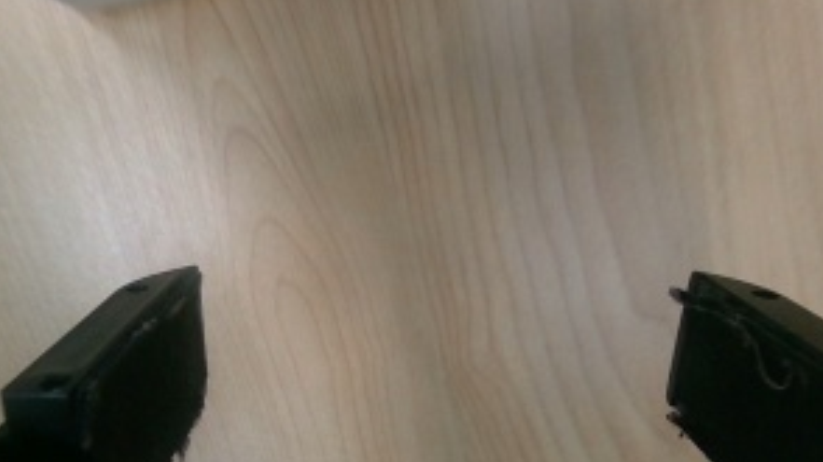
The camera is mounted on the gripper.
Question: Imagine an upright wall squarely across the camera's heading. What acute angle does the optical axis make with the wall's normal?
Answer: 78°.

